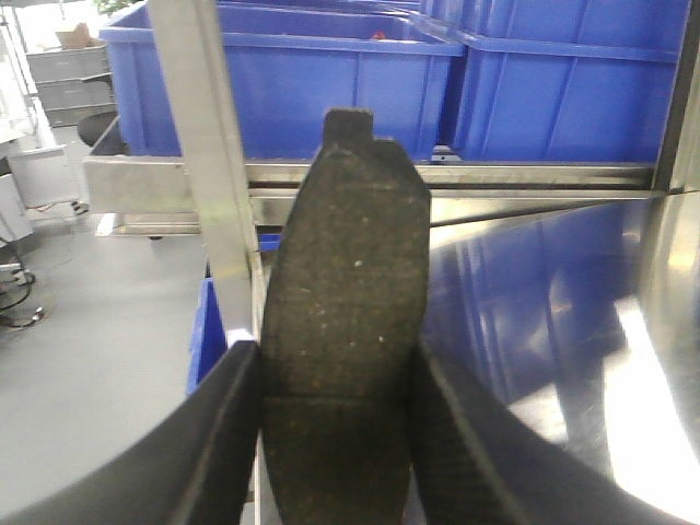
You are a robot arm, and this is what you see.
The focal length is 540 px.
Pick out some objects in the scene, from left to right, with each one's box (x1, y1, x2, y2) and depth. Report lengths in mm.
1. blue plastic bin: [100, 4, 463, 160], 709 mm
2. blue plastic bin: [187, 278, 228, 394], 997 mm
3. blue plastic bin: [415, 20, 677, 162], 741 mm

